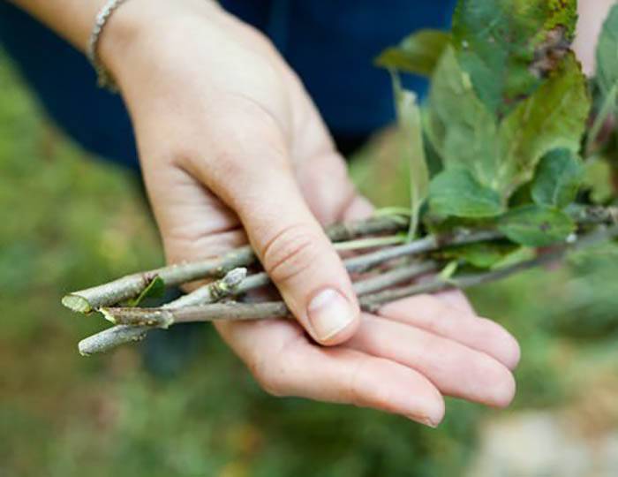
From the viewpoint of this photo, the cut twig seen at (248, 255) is 45 centimetres away.
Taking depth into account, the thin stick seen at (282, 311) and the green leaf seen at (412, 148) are 9 centimetres apart.
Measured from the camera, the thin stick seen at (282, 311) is 44 centimetres away.
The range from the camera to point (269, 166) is 44 centimetres.
